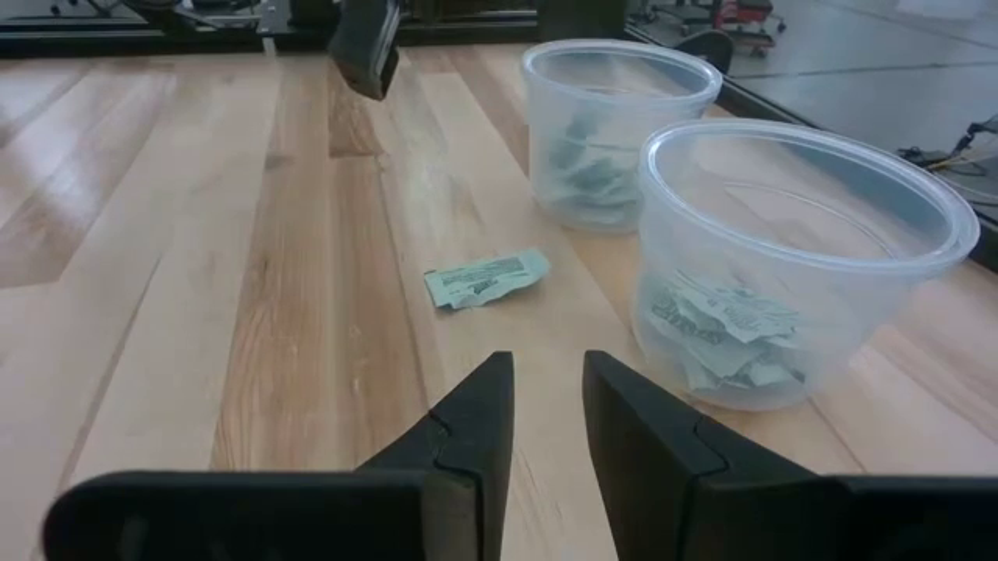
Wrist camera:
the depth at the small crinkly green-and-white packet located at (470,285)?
260 millimeters.
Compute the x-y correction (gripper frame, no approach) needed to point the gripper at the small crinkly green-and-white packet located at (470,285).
26 millimeters left and 37 millimeters down.
